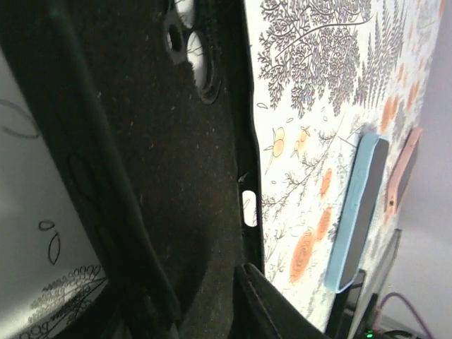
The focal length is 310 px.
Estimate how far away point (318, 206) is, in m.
0.221
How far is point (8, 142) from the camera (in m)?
0.061
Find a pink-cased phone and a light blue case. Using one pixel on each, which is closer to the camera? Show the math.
Pink-cased phone: pixel (406, 162), depth ~ 45.6 cm
Light blue case: pixel (371, 139), depth ~ 26.4 cm
Comparison: 26.4 < 45.6
Closer: light blue case
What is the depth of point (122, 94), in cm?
7.3
